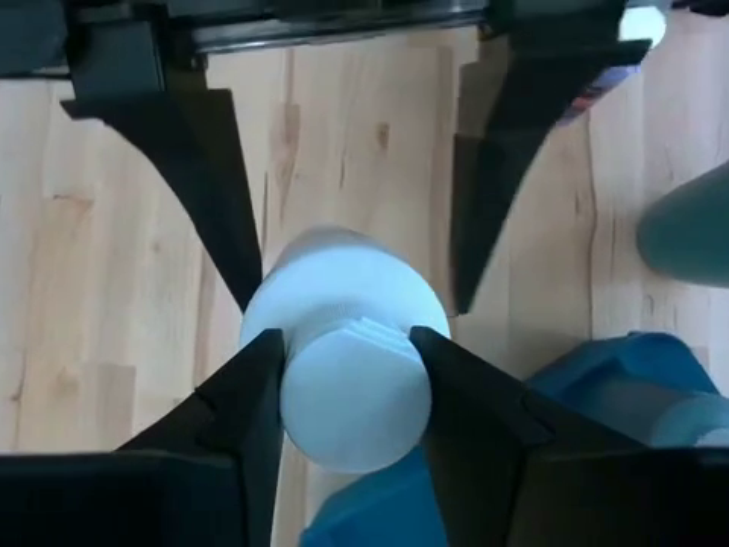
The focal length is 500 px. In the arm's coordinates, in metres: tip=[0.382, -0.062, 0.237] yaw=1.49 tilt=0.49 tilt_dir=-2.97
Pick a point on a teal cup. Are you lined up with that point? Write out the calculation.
Teal cup: at (719, 228)
Spot straight below the gripper: (358, 356)
Offset right in the picture ≈ 0.173 m
Offset up in the picture ≈ 0.056 m
Picture right, in the arm's axes = (cos(yaw), sin(yaw)) = (cos(1.49), sin(1.49)) = (0.081, 0.997)
Picture up, in the arm's axes = (-sin(yaw), cos(yaw)) = (-0.997, 0.081)
Move = offset right × picture right + offset up × picture up = 0.173 × (0.081, 0.997) + 0.056 × (-0.997, 0.081) = (-0.042, 0.177) m
Goal = tip + move = (0.382, -0.062) + (-0.042, 0.177) = (0.340, 0.115) m
Length of the move = √((-0.042)² + 0.177²) = 0.182 m
Lined up (within 0.02 m)? 0.182 ≥ 0.02, so no
